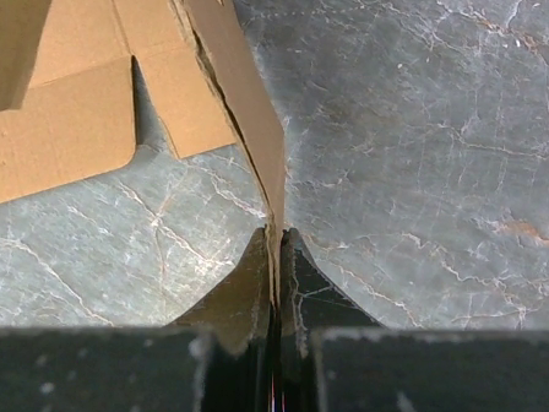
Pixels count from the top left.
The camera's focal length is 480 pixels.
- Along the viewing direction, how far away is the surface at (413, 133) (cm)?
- 27.1 centimeters.
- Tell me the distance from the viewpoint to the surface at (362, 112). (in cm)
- 26.8 centimeters.
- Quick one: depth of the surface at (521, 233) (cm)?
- 28.7 centimeters.
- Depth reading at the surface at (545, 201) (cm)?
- 28.1 centimeters.
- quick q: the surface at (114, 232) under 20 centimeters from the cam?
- No.
